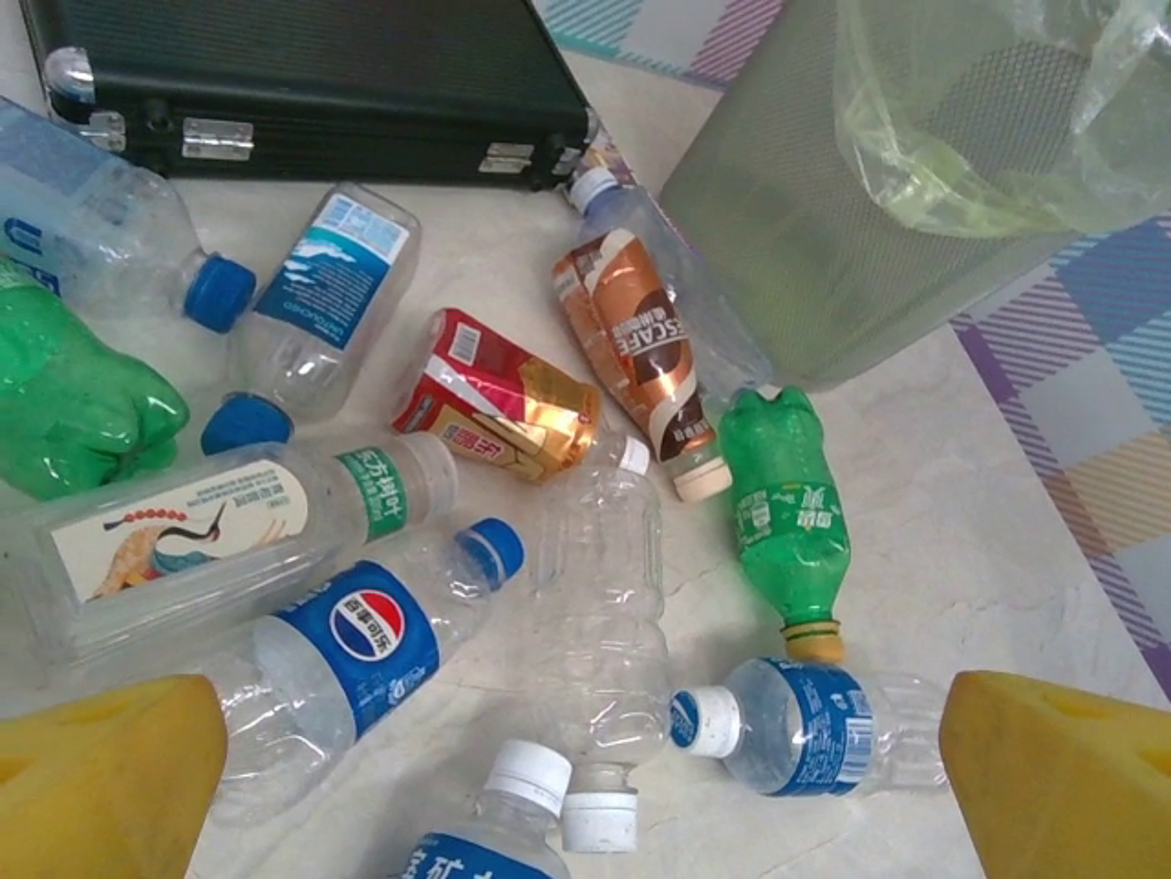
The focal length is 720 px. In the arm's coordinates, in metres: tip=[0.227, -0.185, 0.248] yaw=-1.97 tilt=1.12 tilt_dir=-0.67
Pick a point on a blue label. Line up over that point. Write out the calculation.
Blue label: pixel (363, 621)
Going straight down, the gripper lands at: (277, 850)
Offset right in the picture ≈ 0.005 m
Offset up in the picture ≈ 0.068 m
Picture right, in the arm's axes = (cos(yaw), sin(yaw)) = (cos(-1.97), sin(-1.97)) = (-0.389, -0.921)
Picture up, in the arm's axes = (-sin(yaw), cos(yaw)) = (0.921, -0.389)
Move = offset right * picture right + offset up * picture up = 0.005 * (-0.389, -0.921) + 0.068 * (0.921, -0.389) = (0.061, -0.031) m
New position = tip + move = (0.227, -0.185) + (0.061, -0.031) = (0.288, -0.216) m
Length of the move = sqrt(0.061^2 + (-0.031)^2) = 0.068 m
Already lined up (within 0.02 m)? 0.068 >= 0.02, so no
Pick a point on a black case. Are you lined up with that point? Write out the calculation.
Black case: pixel (319, 90)
Going straight down, the gripper lands at: (277, 850)
Offset right in the picture ≈ -0.064 m, ignoring height (the point only appears right of the landing spot because of the viewpoint)
Offset up in the picture ≈ 0.328 m
Picture right, in the arm's axes = (cos(yaw), sin(yaw)) = (cos(-1.97), sin(-1.97)) = (-0.389, -0.921)
Picture up, in the arm's axes = (-sin(yaw), cos(yaw)) = (0.921, -0.389)
Move = offset right * picture right + offset up * picture up = -0.064 * (-0.389, -0.921) + 0.328 * (0.921, -0.389) = (0.327, -0.069) m
New position = tip + move = (0.227, -0.185) + (0.327, -0.069) = (0.554, -0.254) m
Length of the move = sqrt(0.327^2 + (-0.069)^2) = 0.334 m
Lined up (within 0.02 m)? 0.334 >= 0.02, so no
